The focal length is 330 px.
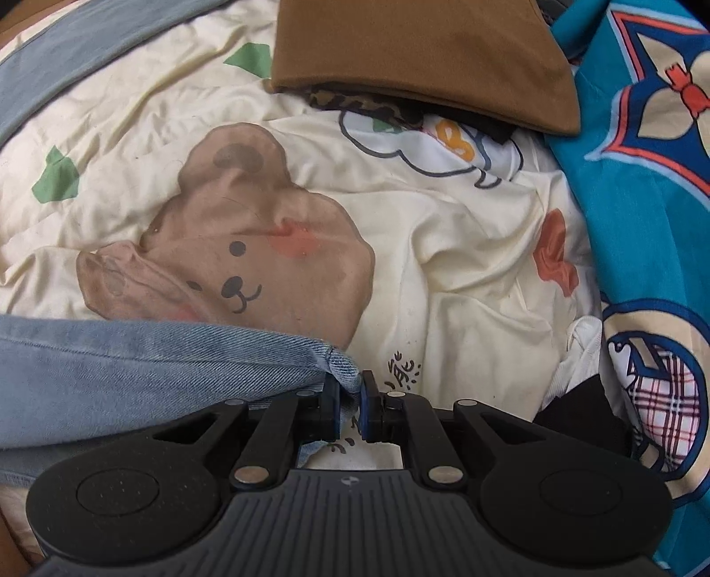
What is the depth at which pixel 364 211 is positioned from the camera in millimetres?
238

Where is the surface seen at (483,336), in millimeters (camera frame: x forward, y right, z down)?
(258, 108, 21)

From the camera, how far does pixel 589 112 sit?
0.226 metres

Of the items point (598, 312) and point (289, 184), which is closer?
point (289, 184)

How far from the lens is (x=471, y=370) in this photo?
10.25 inches

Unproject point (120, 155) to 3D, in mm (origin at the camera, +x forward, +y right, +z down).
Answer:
(188, -180, -121)

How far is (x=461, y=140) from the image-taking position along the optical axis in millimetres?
266

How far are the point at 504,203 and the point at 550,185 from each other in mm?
68

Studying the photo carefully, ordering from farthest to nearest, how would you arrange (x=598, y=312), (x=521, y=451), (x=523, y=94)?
1. (x=598, y=312)
2. (x=523, y=94)
3. (x=521, y=451)

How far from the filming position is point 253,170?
0.215 meters

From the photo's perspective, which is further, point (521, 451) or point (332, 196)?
point (332, 196)

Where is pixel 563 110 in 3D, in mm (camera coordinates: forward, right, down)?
(235, 213, -202)

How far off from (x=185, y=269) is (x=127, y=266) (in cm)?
4.6

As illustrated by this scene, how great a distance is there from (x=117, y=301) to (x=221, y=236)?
3.57 inches

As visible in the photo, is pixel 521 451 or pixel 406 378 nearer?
pixel 521 451

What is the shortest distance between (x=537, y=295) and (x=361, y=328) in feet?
0.569

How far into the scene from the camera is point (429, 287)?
0.244m

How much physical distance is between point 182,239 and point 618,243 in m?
0.364

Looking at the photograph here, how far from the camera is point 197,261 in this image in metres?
0.206

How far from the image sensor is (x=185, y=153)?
0.658 feet

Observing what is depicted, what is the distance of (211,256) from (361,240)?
0.108 m

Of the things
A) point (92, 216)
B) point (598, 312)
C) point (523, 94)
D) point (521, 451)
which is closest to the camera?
point (521, 451)

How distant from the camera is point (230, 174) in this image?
0.688ft
